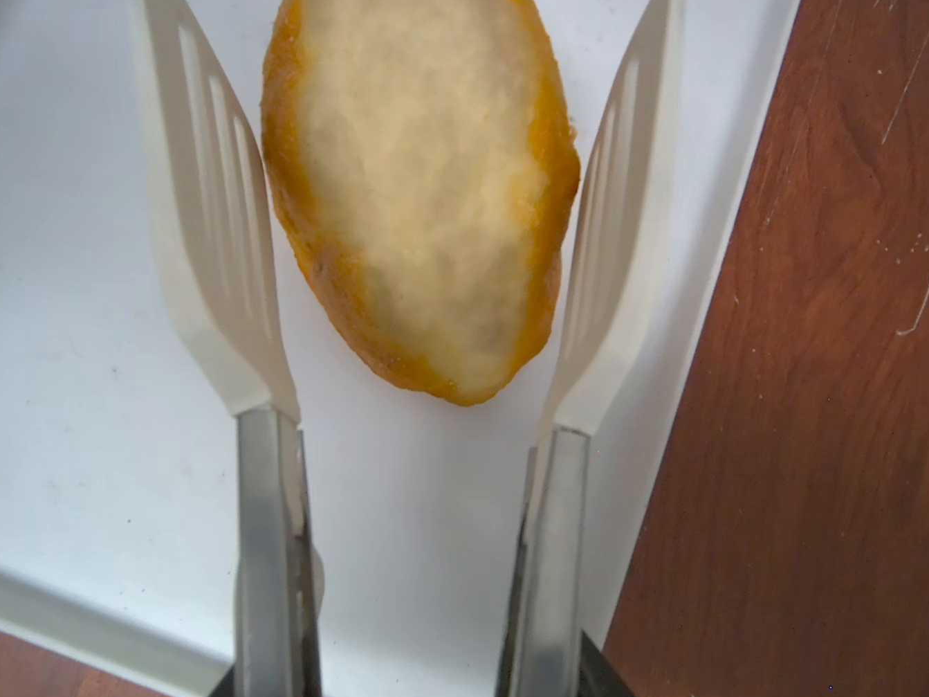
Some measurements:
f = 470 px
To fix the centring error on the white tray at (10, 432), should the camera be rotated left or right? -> Left
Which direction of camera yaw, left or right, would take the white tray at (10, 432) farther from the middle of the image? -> Right
